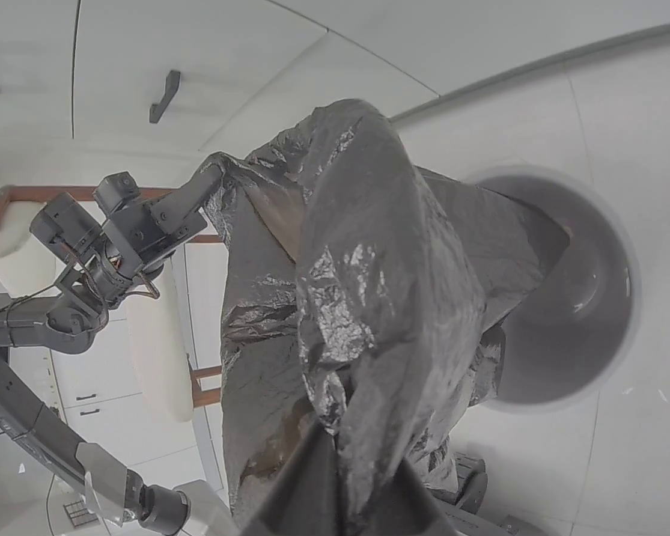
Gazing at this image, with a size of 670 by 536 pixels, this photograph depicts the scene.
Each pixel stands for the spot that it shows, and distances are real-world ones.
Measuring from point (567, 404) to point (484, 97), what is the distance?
489 millimetres

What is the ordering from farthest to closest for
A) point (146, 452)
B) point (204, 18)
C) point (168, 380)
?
point (146, 452) → point (168, 380) → point (204, 18)

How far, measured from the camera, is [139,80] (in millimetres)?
289

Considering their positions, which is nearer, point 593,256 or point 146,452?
point 593,256

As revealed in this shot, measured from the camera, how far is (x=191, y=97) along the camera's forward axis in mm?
348

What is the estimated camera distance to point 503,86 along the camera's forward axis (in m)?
0.437

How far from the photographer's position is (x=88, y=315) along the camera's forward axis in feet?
0.942

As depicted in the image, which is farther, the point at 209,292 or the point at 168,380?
the point at 209,292

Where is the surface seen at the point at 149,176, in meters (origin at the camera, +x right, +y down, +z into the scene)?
(-0.421, -0.201, 0.627)

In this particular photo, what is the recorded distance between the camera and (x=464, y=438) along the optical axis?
0.549 m

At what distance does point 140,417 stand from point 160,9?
179.3cm

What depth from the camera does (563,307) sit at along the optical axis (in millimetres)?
409

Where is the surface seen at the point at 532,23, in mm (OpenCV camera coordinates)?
(205, -252, 232)

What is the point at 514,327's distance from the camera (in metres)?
0.431

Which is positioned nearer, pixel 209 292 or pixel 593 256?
pixel 593 256

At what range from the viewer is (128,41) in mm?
223

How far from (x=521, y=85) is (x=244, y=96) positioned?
437mm

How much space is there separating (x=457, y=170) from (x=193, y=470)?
2020mm

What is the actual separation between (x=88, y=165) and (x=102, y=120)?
0.210 meters

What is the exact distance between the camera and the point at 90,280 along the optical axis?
0.903ft

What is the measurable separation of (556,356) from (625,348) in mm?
136

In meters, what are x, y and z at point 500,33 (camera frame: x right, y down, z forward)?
(0.177, -0.250, 0.256)

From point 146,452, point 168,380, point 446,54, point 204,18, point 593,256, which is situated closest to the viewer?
point 204,18
